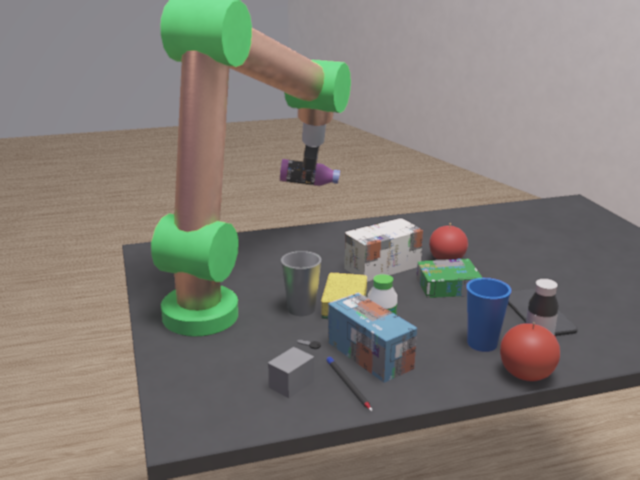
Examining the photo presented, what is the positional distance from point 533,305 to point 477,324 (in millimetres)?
89

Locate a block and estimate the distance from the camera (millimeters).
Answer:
(291, 372), 994 millimeters

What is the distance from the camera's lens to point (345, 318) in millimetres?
1081

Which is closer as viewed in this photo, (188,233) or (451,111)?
(188,233)

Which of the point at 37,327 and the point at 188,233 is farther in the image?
the point at 37,327

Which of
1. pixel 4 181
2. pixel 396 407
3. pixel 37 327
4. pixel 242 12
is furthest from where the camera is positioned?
pixel 4 181

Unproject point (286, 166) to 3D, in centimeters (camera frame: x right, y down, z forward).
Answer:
(-7.2, -15.9, 154.6)

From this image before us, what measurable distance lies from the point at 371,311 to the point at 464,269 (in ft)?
0.949

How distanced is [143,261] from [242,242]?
0.680 feet

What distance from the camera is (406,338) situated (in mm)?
1037

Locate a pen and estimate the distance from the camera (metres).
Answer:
[349, 383], 1.025 metres

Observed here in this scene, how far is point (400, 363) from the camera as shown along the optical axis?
104.8 cm

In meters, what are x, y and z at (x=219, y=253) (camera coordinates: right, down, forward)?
(-0.158, 0.021, 1.124)

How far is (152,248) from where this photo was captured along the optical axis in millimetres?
1130

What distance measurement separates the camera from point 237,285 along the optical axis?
1.317 m

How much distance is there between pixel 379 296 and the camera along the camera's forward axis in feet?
3.672

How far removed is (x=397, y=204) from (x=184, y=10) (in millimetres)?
2999

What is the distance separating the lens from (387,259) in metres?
1.340

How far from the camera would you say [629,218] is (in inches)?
142.98
